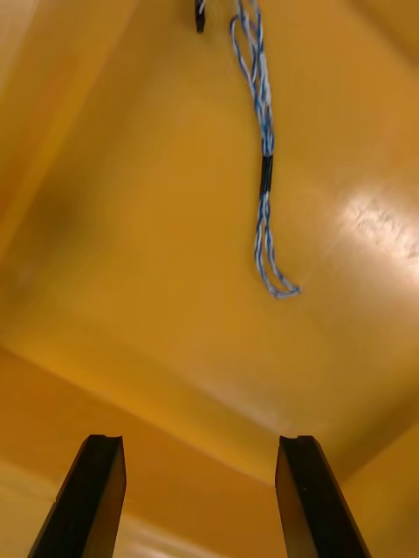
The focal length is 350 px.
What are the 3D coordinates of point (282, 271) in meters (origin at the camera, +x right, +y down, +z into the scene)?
(0.048, -0.004, 0.205)

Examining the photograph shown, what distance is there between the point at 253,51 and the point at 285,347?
168 millimetres

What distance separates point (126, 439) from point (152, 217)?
146 millimetres

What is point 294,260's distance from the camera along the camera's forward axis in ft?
0.66

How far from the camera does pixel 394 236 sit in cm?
19.8

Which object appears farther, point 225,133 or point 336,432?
point 336,432

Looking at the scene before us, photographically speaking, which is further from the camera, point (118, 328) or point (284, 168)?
point (118, 328)

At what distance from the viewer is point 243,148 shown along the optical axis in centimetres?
18.0

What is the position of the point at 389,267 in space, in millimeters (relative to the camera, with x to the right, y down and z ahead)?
(112, -7, 205)

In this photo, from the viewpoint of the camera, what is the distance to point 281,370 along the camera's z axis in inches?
9.10

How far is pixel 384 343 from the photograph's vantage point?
0.739 feet

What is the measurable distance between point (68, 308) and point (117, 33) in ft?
0.49

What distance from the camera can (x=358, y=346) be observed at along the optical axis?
225 mm

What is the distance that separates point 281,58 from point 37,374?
0.23 metres

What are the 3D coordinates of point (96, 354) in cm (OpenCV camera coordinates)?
(-6.9, 4.9, 22.4)

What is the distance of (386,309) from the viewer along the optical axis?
0.21 meters

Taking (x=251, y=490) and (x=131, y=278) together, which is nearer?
(x=131, y=278)

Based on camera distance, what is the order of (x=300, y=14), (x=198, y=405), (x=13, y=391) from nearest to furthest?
1. (x=300, y=14)
2. (x=13, y=391)
3. (x=198, y=405)

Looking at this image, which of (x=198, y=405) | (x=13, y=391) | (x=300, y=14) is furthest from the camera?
(x=198, y=405)

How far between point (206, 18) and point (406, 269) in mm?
174

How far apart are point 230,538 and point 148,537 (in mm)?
56

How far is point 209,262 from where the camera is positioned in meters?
0.20

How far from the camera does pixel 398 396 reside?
9.43 inches
